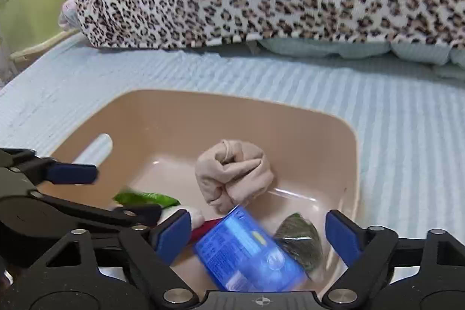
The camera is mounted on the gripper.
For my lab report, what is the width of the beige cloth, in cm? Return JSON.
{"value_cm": 8.0}
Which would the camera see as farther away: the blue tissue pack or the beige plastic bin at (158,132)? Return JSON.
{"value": "beige plastic bin"}
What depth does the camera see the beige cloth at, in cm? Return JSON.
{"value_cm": 27.3}
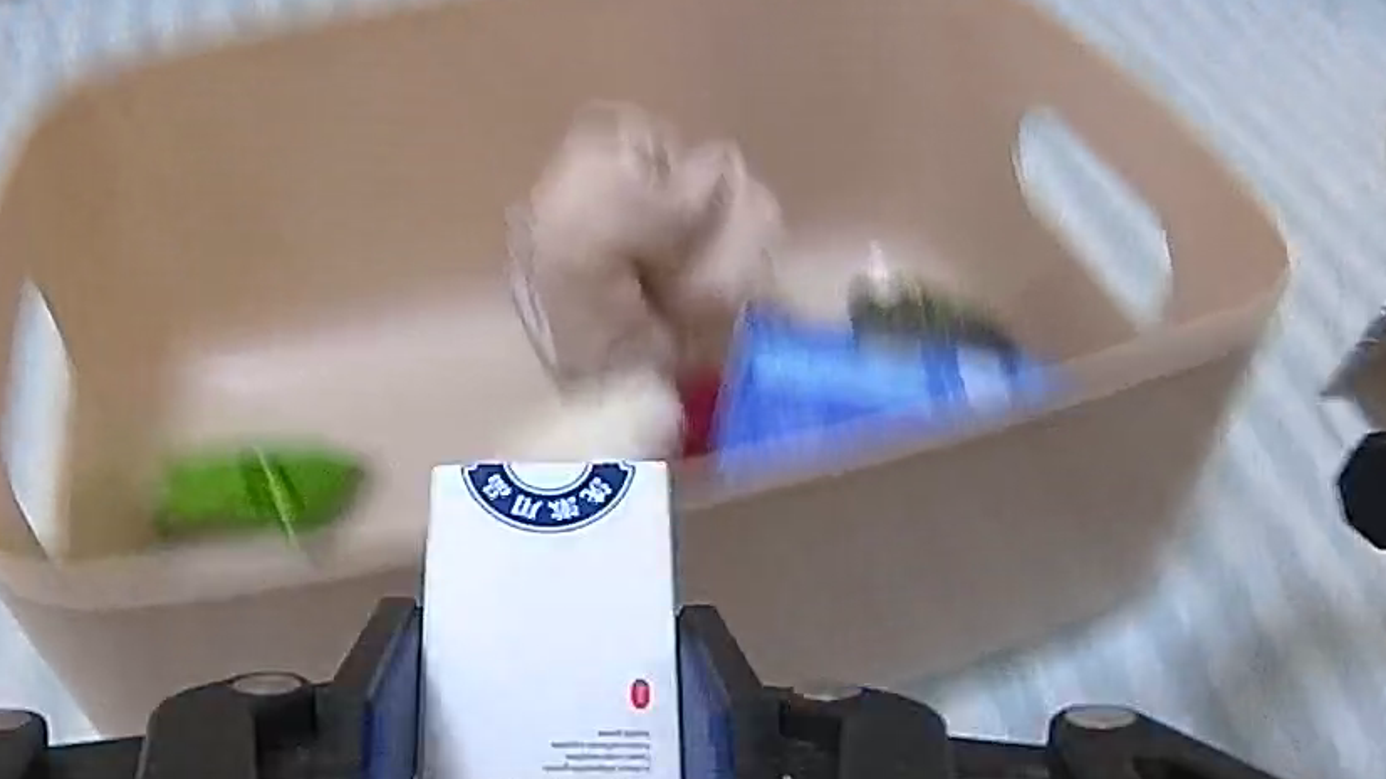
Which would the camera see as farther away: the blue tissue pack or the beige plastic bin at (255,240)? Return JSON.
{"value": "beige plastic bin"}
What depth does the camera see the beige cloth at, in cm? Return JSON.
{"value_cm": 33.8}
